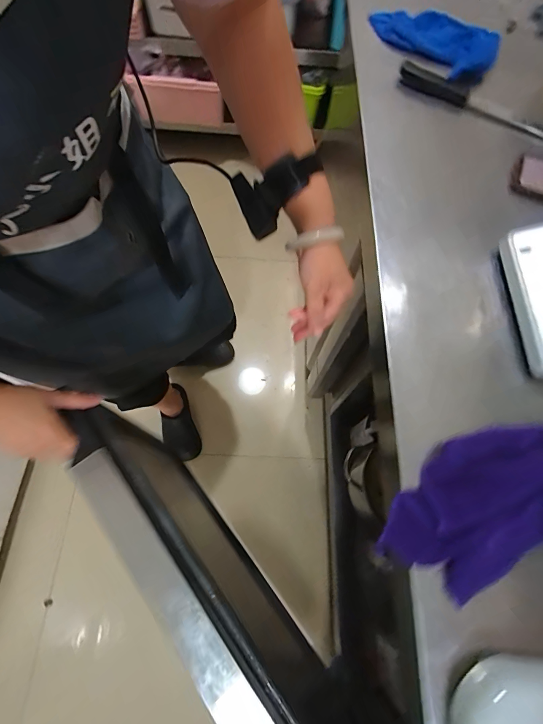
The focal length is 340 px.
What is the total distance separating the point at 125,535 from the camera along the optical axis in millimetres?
380

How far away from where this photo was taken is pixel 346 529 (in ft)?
2.94

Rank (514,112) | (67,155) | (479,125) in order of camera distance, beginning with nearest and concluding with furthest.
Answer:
1. (67,155)
2. (479,125)
3. (514,112)

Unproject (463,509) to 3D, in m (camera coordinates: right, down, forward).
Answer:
(0.175, 0.135, 0.311)

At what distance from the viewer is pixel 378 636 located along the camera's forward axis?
2.613 ft

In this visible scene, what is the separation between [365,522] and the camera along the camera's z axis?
841 millimetres

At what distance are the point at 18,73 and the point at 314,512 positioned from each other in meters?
1.14

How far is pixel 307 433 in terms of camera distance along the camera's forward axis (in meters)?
1.17

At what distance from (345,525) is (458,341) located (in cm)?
64.3

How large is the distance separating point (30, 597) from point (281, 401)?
94.4 cm

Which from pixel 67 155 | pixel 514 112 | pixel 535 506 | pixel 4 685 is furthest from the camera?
pixel 4 685

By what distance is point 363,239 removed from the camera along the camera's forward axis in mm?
515

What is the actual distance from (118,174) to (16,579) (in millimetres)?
1209

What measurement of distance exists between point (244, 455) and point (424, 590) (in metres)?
0.87

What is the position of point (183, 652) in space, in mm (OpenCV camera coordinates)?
(-89, 292, 340)

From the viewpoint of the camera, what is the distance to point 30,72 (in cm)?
18.1

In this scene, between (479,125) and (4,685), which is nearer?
(479,125)

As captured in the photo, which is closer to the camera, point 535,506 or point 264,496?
point 535,506

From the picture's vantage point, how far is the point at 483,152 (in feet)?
1.85

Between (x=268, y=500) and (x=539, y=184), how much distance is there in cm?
102.0

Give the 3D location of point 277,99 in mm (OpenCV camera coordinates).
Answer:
(6, -251, 323)

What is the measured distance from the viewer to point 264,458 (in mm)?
1151

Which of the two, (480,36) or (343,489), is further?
(343,489)
